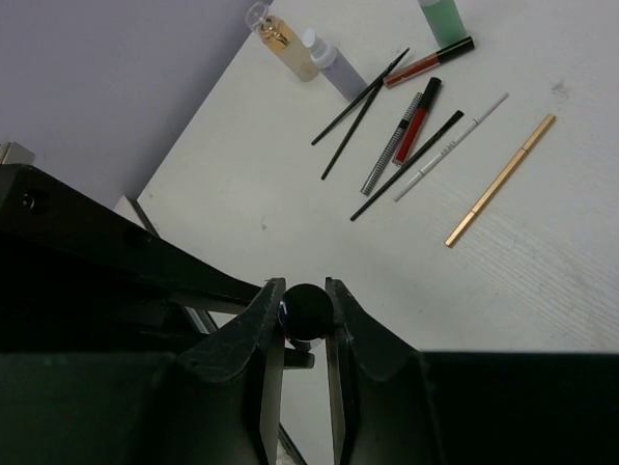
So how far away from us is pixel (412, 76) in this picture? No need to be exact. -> 47 centimeters
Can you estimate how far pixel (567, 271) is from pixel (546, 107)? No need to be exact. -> 16 centimeters
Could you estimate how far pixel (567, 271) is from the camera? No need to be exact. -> 33 centimeters
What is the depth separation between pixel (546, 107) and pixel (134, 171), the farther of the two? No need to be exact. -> 35 centimeters
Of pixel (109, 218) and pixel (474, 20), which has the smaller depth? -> pixel (109, 218)
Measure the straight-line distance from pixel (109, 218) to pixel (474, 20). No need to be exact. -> 46 centimeters
